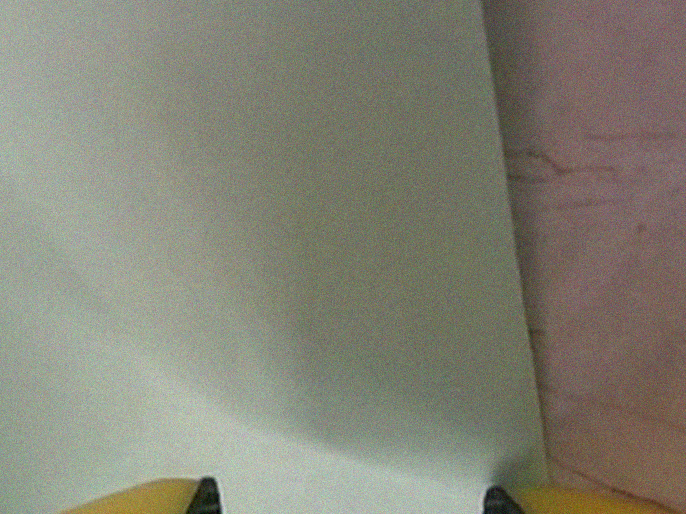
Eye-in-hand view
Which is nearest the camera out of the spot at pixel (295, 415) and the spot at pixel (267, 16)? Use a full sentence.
Comparing the spot at pixel (295, 415) with the spot at pixel (267, 16), the nearer to the camera is the spot at pixel (267, 16).

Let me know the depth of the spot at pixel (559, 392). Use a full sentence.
Relative to the camera, the spot at pixel (559, 392) sits at a depth of 8.3 cm.

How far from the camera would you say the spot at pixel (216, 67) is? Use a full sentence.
Seen from the camera, the spot at pixel (216, 67) lies at a depth of 8.1 cm.

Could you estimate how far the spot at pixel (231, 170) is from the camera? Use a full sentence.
The photo places the spot at pixel (231, 170) at a depth of 8.7 cm.

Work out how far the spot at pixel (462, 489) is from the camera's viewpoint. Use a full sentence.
The spot at pixel (462, 489) sits 9.4 cm from the camera.

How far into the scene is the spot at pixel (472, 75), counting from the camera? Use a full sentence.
The spot at pixel (472, 75) appears at a camera distance of 7.0 cm.

